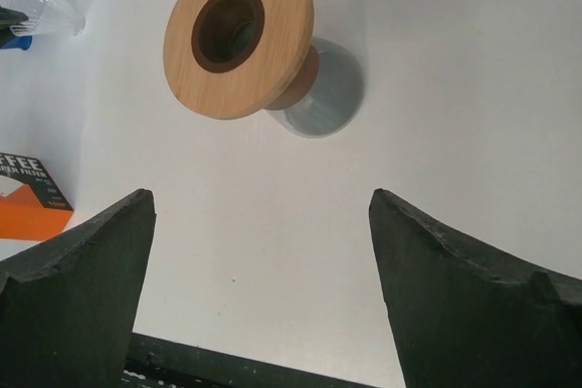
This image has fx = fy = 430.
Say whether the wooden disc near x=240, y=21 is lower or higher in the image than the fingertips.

higher

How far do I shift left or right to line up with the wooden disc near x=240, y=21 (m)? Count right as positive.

-0.017

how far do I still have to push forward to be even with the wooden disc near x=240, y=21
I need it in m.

0.181

